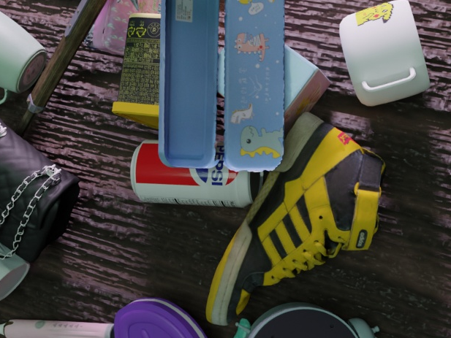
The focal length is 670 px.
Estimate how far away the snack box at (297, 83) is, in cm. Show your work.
Edges: (219, 49), (316, 102)
True span across the view ~ 11.4 cm
Apparent span = sqrt((316 - 219)**2 + (102 - 49)**2) = 111 px
Distance from the camera = focal length * true span / apparent span = 670 * 11.4 / 111 = 68.8 cm
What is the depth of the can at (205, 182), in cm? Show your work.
Edges: (130, 162), (253, 200)
True span across the view ~ 13.9 cm
Apparent span = sqrt((253 - 130)**2 + (200 - 162)**2) = 129 px
Distance from the camera = focal length * true span / apparent span = 670 * 13.9 / 129 = 72.2 cm
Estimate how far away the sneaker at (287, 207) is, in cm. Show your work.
Edges: (327, 122), (216, 325)
True span across the view ~ 23.4 cm
Apparent span = sqrt((327 - 216)**2 + (325 - 122)**2) = 231 px
Distance from the camera = focal length * true span / apparent span = 670 * 23.4 / 231 = 67.9 cm
